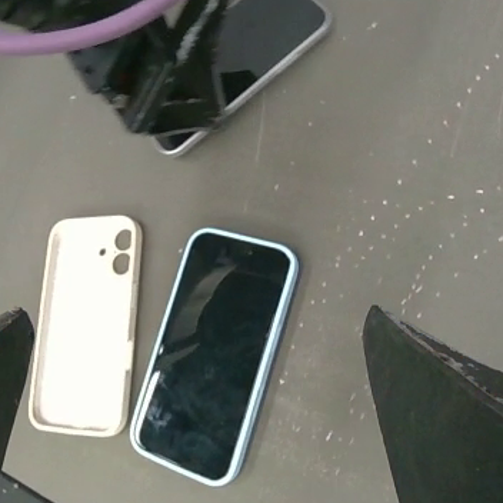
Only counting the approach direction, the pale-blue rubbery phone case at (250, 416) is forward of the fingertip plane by 56mm.
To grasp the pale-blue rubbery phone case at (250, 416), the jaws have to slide right.
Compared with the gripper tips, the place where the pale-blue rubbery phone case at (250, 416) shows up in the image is lower.
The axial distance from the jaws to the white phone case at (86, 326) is 134mm.
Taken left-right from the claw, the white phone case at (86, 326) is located 85mm to the left.
